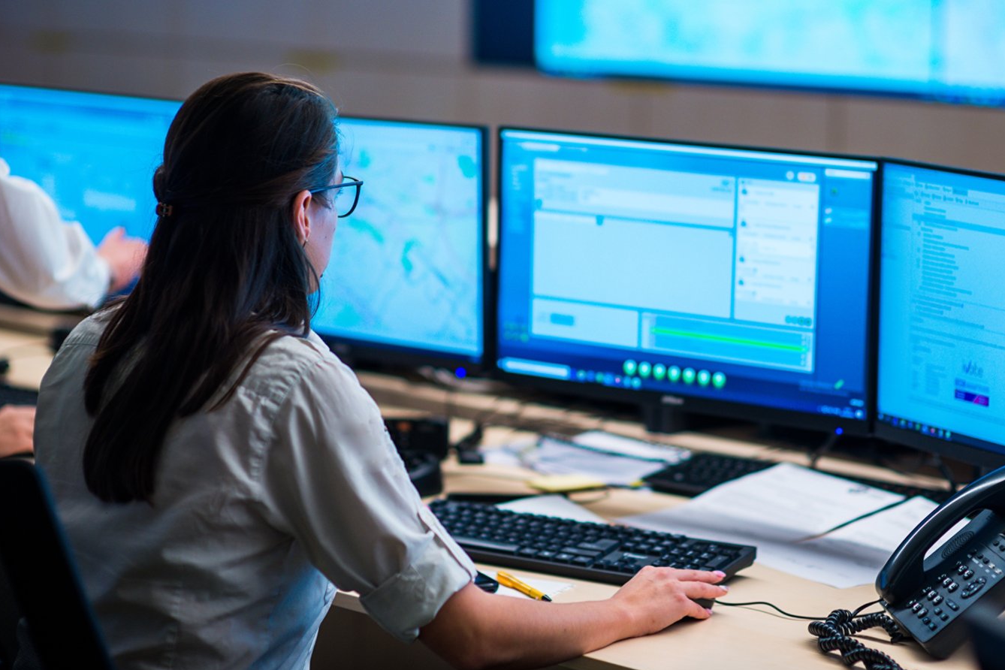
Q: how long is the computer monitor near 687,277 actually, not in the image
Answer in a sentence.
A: Physically, the computer monitor near 687,277 is about 47 cm in length.
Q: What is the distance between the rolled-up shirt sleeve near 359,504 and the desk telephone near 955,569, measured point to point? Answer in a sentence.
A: Measured point to point, the rolled-up shirt sleeve near 359,504 and the desk telephone near 955,569 are 65 cm apart.
